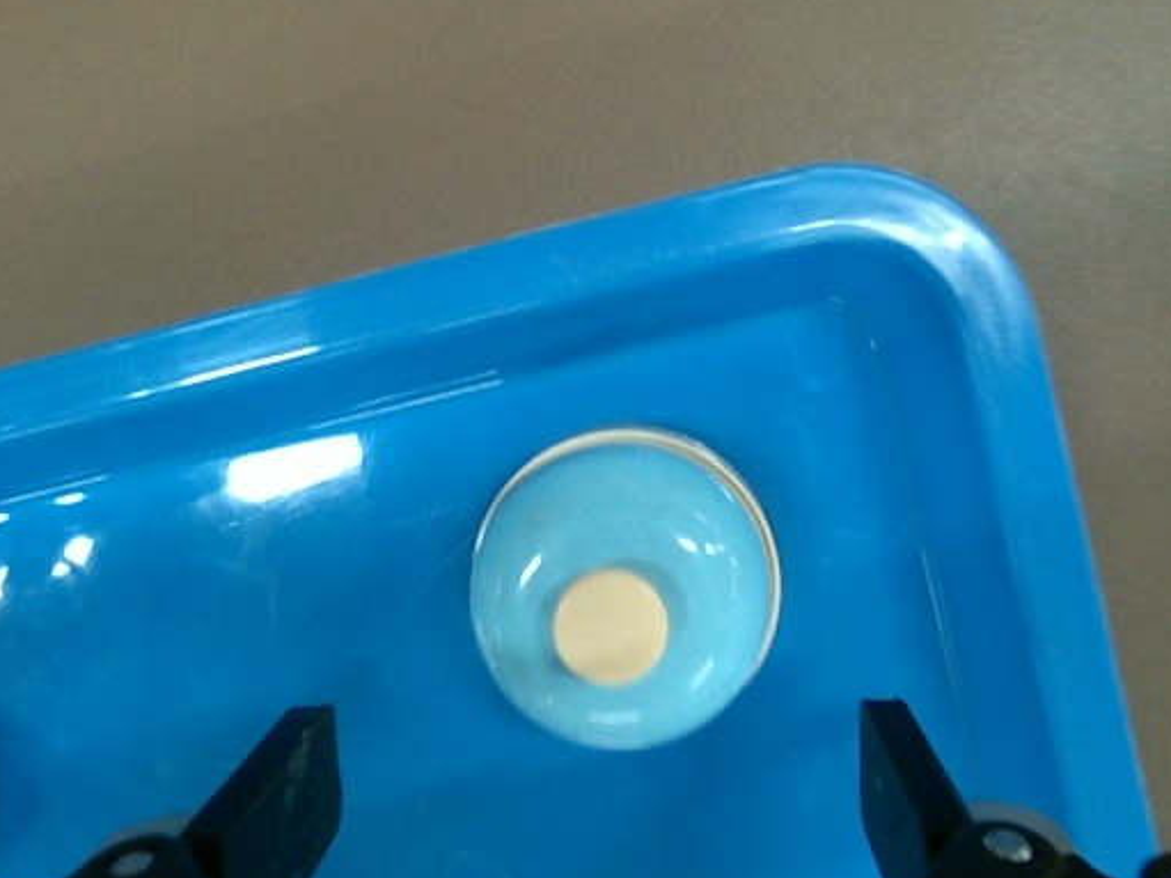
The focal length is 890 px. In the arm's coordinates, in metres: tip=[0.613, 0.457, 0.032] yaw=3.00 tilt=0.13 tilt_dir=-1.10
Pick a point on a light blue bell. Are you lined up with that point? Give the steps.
Light blue bell: pixel (622, 615)
Where the gripper would land: (597, 718)
Offset right in the image ≈ 0.006 m
Offset up in the image ≈ 0.022 m
Image right, in the arm's axes = (cos(yaw), sin(yaw)) = (cos(3.00), sin(3.00)) = (-0.990, 0.141)
Image up, in the arm's axes = (-sin(yaw), cos(yaw)) = (-0.141, -0.990)
Move = offset right × image right + offset up × image up = 0.006 × (-0.990, 0.141) + 0.022 × (-0.141, -0.990) = (-0.009, -0.021) m
Target = tip + move = (0.613, 0.457) + (-0.009, -0.021) = (0.604, 0.436) m
Distance to move = √((-0.009)² + (-0.021)²) = 0.023 m
Lined up (within 0.02 m)? 0.023 ≥ 0.02, so no
